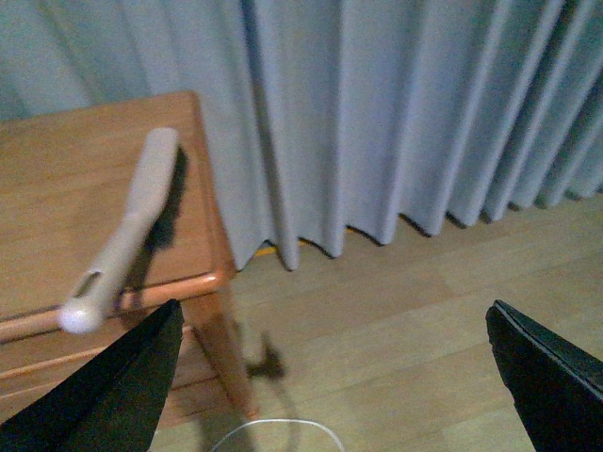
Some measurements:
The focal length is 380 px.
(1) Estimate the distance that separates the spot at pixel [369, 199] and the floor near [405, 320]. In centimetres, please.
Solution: 33 cm
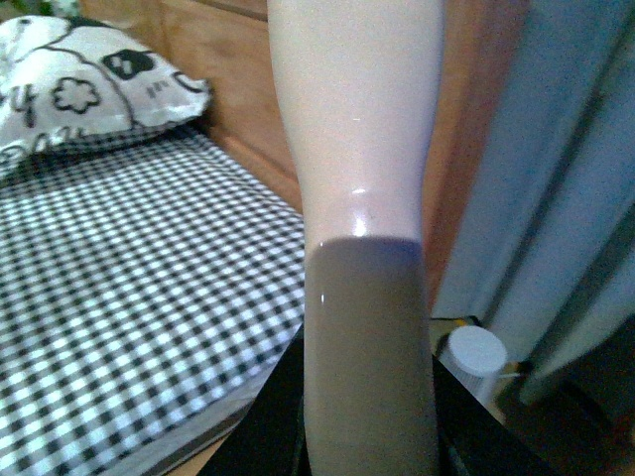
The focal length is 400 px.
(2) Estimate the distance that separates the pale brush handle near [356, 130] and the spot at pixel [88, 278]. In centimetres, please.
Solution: 54 cm
